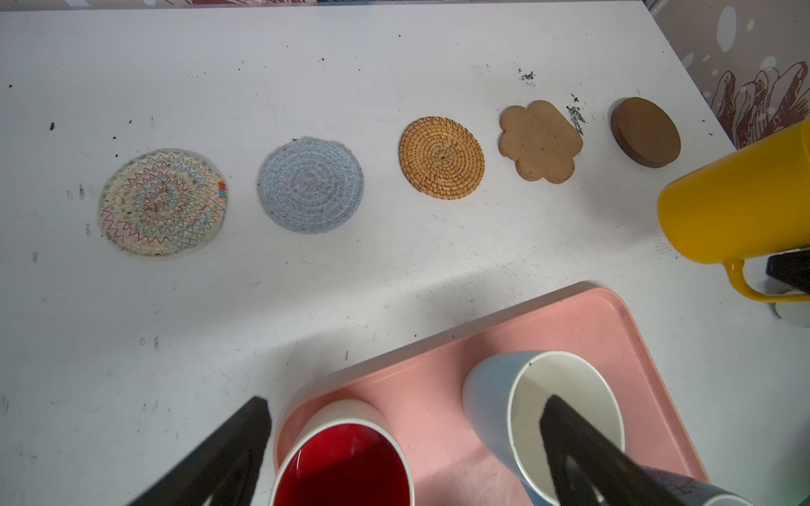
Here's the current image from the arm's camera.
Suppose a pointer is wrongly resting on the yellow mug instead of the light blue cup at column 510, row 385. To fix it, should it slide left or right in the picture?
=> left
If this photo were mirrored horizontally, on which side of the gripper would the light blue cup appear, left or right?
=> left
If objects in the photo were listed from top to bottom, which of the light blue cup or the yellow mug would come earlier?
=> the yellow mug
